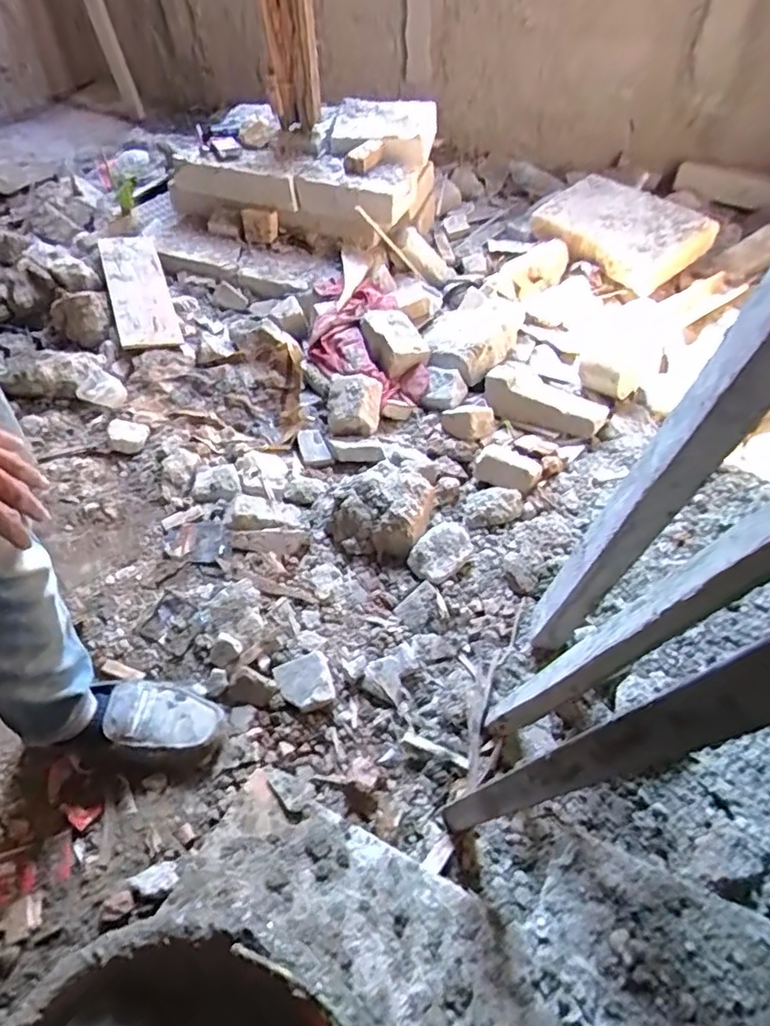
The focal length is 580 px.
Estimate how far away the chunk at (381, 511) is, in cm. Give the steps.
Endpoints: (330, 512), (433, 512)
Real size ≈ 18.0 cm
Apparent size = 433 - 330 = 103 px
Distance = focal length × real size / apparent size = 580 × 18.0 / 103 = 101.4 cm
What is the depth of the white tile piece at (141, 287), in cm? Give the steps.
Endpoints: (127, 236), (154, 349)
Real size ≈ 27.6 cm
Apparent size = √((154 - 127)² + (349 - 236)²) = 116 px
Distance = focal length × real size / apparent size = 580 × 27.6 / 116 = 138.0 cm
